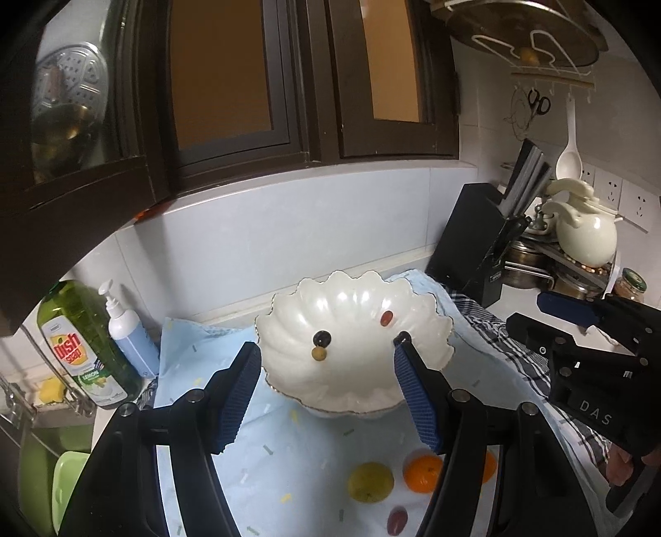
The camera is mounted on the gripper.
| camera range to pixel [485, 288] (cm) | 41.0 |
| estimated 3D distance, pixel [330, 412] to pixel [299, 439] (cm) | 7.7 |
| pixel [392, 404] observed depth (cm) | 24.2 |
| pixel [183, 404] z-depth (cm) | 6.6 |
| Distance (pixel [193, 324], pixel [392, 404]) (cm) | 33.3 |
| line length pixel [183, 404] to pixel [263, 93] (cm) | 53.9 |
